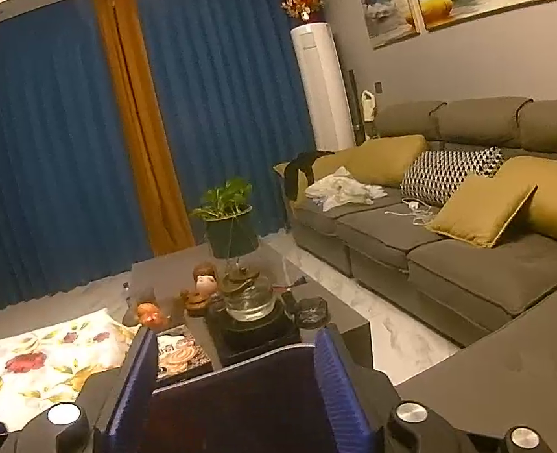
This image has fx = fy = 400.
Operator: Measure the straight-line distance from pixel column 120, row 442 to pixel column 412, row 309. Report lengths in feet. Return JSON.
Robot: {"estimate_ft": 5.6}
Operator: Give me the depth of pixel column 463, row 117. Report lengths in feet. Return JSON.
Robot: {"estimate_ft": 6.7}
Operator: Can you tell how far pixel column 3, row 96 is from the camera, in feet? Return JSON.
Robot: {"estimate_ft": 8.4}
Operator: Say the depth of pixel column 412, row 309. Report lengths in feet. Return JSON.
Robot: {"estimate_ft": 5.4}
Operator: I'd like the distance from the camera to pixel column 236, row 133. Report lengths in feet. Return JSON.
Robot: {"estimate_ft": 10.7}
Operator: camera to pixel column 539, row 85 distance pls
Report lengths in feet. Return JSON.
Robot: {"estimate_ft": 5.4}
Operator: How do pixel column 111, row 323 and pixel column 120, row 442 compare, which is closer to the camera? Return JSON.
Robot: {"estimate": "pixel column 120, row 442"}
